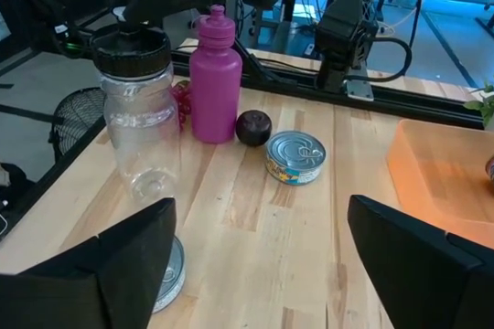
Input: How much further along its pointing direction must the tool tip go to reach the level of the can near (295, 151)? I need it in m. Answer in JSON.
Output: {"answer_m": 0.307}
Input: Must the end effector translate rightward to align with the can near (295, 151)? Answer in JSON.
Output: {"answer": true}
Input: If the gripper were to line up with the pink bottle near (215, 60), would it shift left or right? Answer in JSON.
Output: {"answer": "left"}
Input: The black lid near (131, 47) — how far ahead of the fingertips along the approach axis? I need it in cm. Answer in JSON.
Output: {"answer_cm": 16.6}
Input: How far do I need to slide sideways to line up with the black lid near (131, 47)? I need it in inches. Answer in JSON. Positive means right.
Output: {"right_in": -4.0}
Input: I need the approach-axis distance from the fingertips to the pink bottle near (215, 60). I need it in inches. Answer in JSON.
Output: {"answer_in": 12.3}
